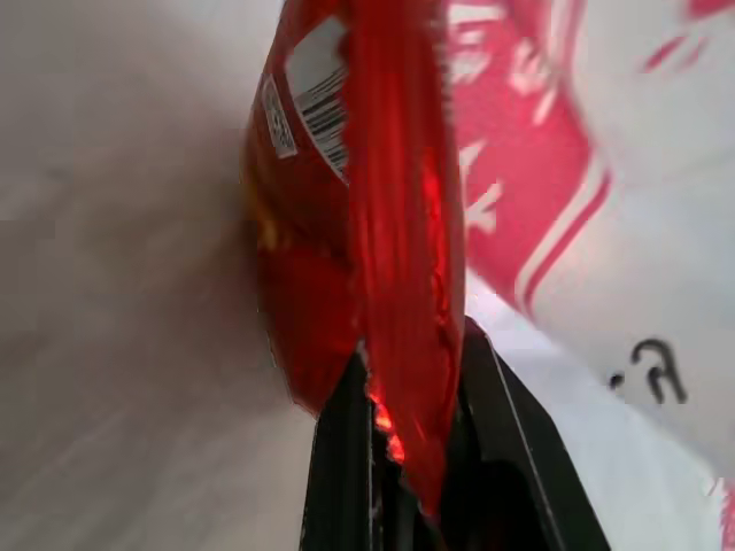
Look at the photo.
Give me the depth of the spot at [456, 442]. Measure in m. No need to be exact. Reply in plain English. 0.06 m from the camera.
How far from the camera would you say the spot at [493, 414] is? Measure in m. No need to be exact. Reply in plain English. Close to 0.06 m.
For the log: distance between the spot at [456, 442] and the spot at [338, 409]? Measure in m. No need to be exact. Reply in plain English. Just about 0.02 m.
Compute the depth of the spot at [556, 472] in camera coordinates. Measure in m. No need to be exact. Reply in plain English. The camera is 0.06 m from the spot at [556, 472].
I'd like the distance from the camera to the spot at [448, 440]. Measure in m. No need to be exact. Reply in plain English. Maybe 0.06 m.
